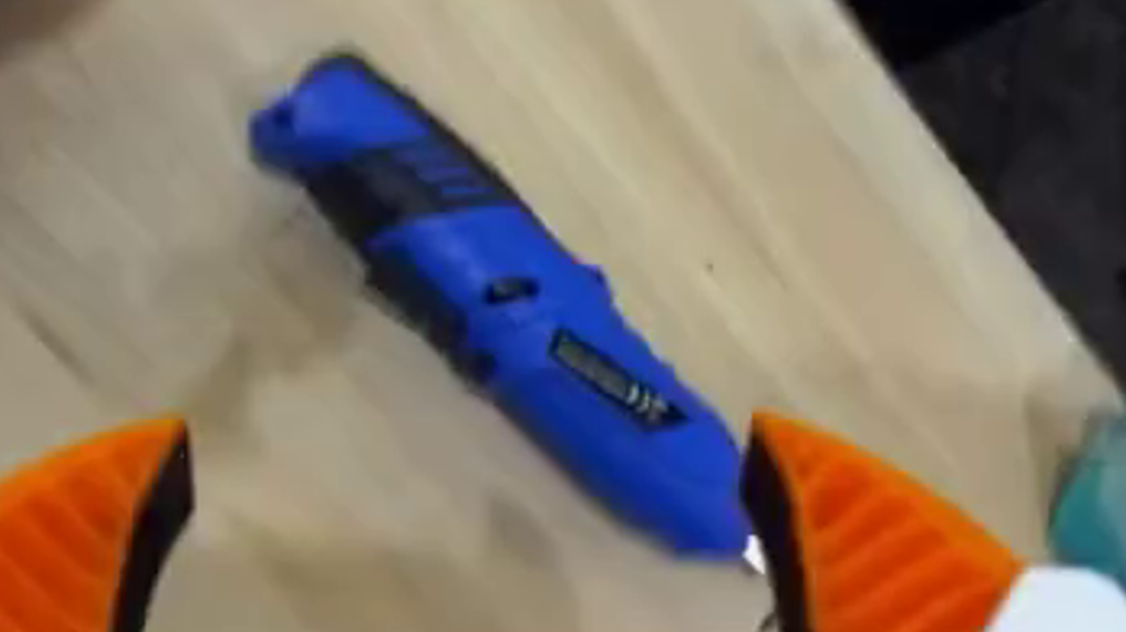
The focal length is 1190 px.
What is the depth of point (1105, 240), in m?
1.75
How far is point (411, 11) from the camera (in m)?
0.40
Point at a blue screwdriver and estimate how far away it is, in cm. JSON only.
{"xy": [498, 311], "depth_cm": 35.5}
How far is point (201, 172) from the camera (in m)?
0.36
